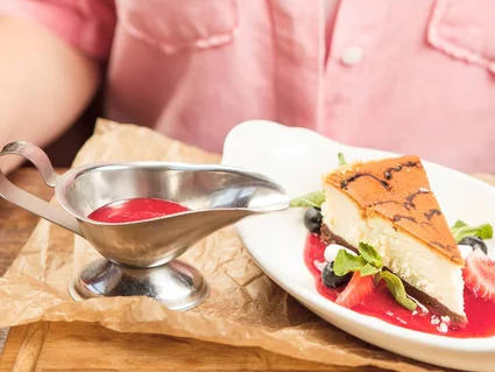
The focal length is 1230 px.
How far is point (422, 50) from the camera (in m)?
0.872
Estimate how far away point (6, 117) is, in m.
0.797
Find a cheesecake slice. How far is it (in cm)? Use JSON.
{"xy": [397, 227], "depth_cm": 70.3}
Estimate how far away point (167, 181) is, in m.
0.710
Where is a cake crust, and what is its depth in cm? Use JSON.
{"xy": [408, 286], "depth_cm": 71.7}
